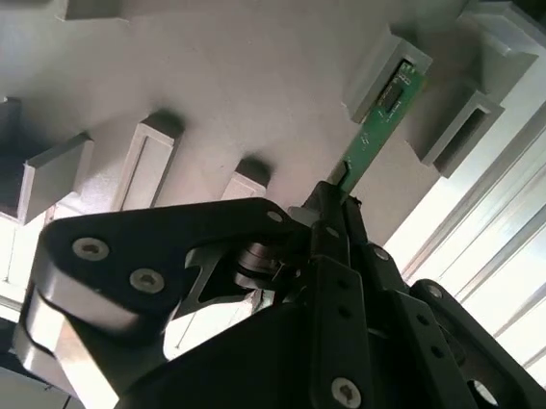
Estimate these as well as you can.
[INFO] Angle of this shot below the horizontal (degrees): 61 deg
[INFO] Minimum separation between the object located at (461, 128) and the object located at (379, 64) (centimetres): 2 cm
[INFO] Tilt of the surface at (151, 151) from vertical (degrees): 85 deg
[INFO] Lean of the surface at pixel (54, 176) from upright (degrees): 3 deg
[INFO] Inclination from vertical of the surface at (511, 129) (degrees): 90 deg
